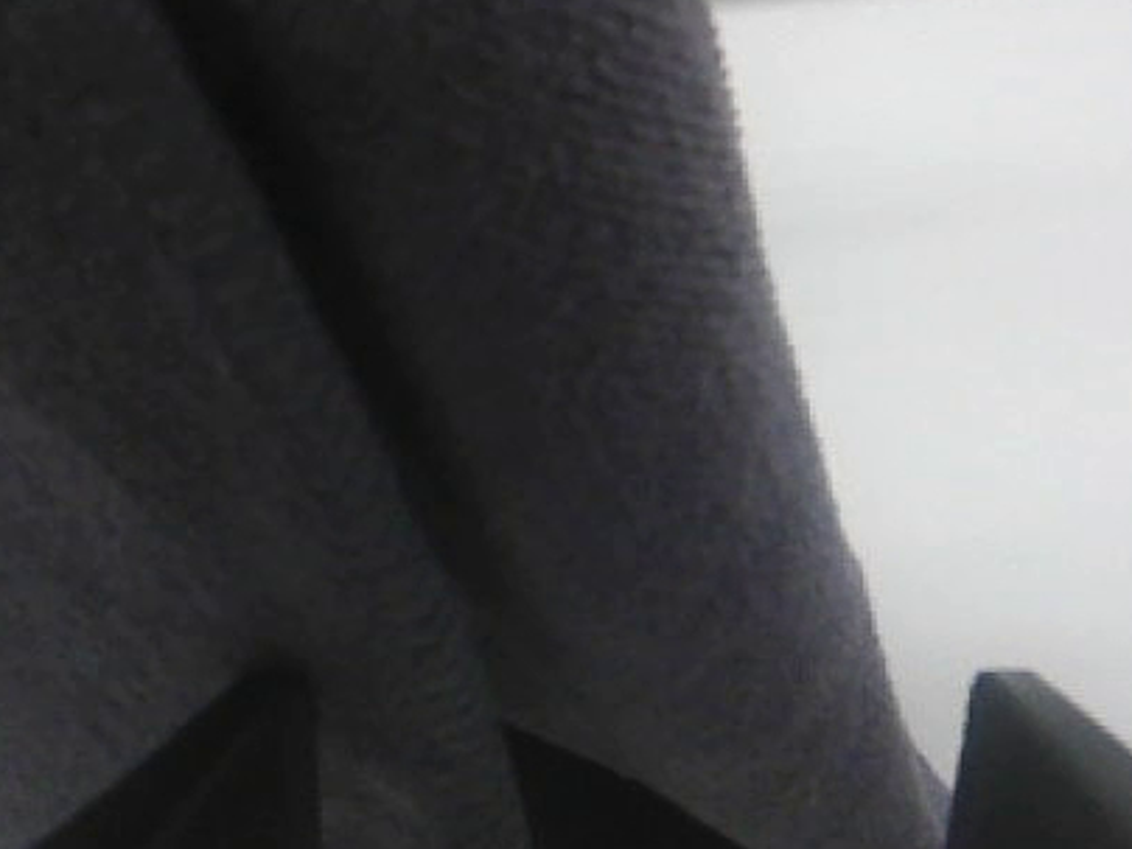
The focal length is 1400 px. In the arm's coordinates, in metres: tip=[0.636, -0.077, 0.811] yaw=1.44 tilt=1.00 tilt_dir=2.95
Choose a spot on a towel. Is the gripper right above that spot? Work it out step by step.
Towel: pixel (301, 346)
Spot straight below the gripper: (638, 773)
Gap right in the image ≈ -0.028 m
Gap up in the image ≈ 0.015 m
Image right, in the arm's axes = (cos(yaw), sin(yaw)) = (cos(1.44), sin(1.44)) = (0.130, 0.991)
Image up, in the arm's axes = (-sin(yaw), cos(yaw)) = (-0.991, 0.130)
Move = gap right × image right + gap up × image up = -0.028 × (0.130, 0.991) + 0.015 × (-0.991, 0.130) = (-0.019, -0.026) m
Goal = tip + move = (0.636, -0.077) + (-0.019, -0.026) = (0.617, -0.103) m
Length of the move = √((-0.019)² + (-0.026)²) = 0.032 m
Lined up (within 0.02 m)? 0.032 ≥ 0.02, so no
